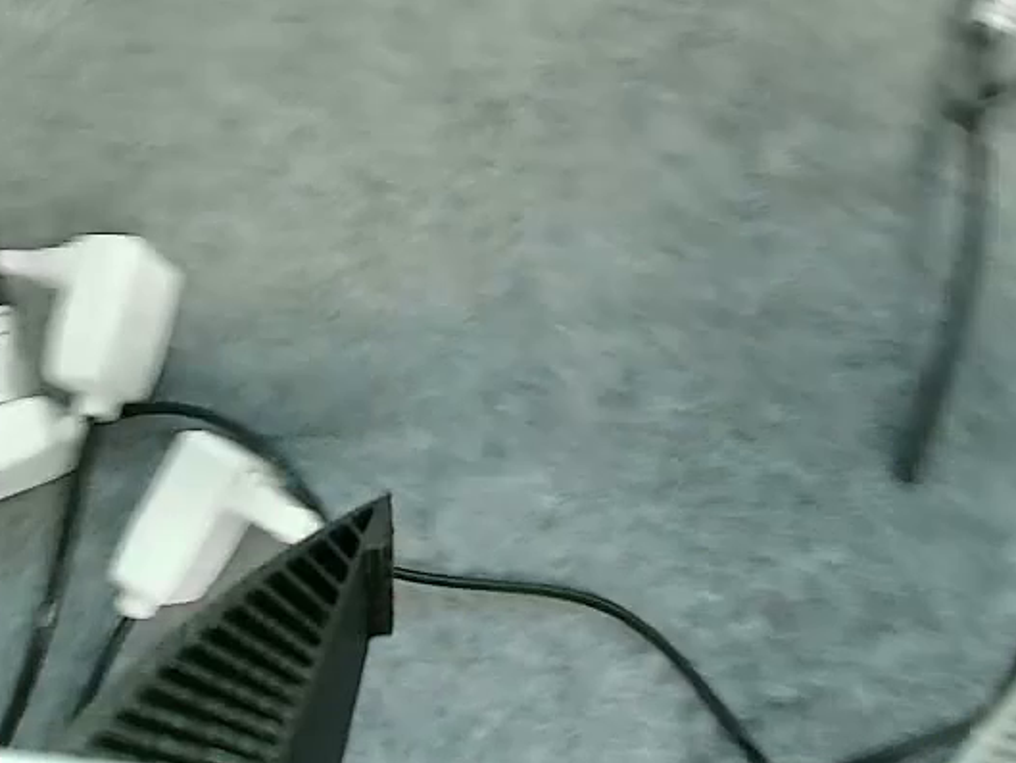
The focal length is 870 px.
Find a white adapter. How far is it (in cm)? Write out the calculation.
Position in the image: (118, 289)
Edge pixels: (69, 243), (149, 392)
Size in pixels = sqrt((149 - 69)**2 + (392 - 243)**2) = 169 px
Physical size ~ 5.2 cm
Distance from the camera = focal length * physical size / size in pixels = 870 * 5.2 / 169 = 26.8 cm
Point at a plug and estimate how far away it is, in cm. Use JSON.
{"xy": [6, 448], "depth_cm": 26.1}
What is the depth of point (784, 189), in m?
0.250
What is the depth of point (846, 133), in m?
0.250
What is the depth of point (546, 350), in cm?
25.6
